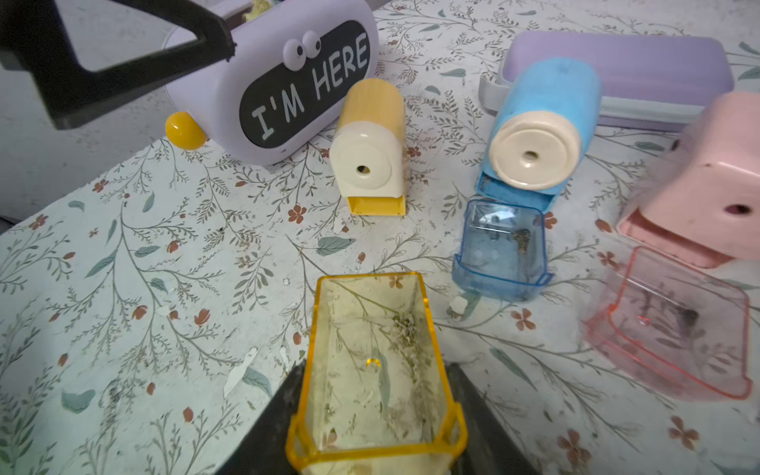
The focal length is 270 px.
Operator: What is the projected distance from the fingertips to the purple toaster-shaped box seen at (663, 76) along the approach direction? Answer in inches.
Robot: 7.2 inches
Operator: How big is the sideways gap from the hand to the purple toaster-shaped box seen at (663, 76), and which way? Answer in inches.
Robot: right 9.0 inches
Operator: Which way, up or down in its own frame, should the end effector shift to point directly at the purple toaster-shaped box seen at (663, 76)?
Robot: up
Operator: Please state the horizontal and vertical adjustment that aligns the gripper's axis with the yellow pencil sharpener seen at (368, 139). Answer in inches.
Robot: left 0.3 inches, then up 2.5 inches
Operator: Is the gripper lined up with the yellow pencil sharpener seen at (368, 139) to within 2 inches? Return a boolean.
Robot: false
